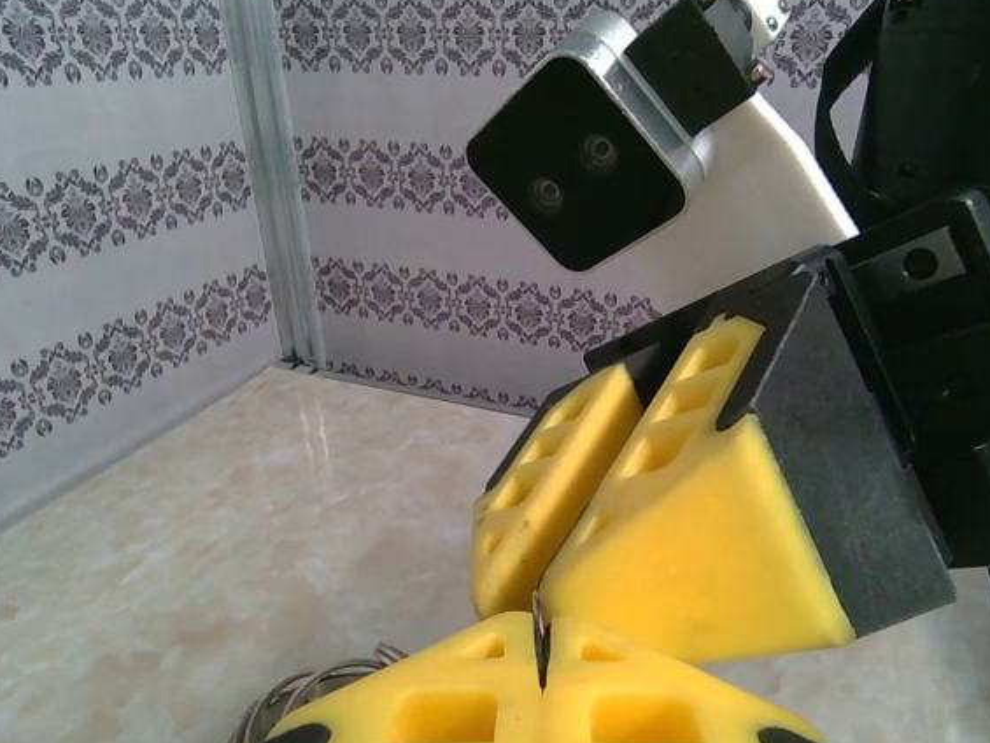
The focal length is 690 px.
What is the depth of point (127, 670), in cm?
41.1
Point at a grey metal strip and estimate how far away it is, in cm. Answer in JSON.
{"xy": [240, 14], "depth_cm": 67.6}
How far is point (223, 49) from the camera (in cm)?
68.3
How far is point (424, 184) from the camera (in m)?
0.71
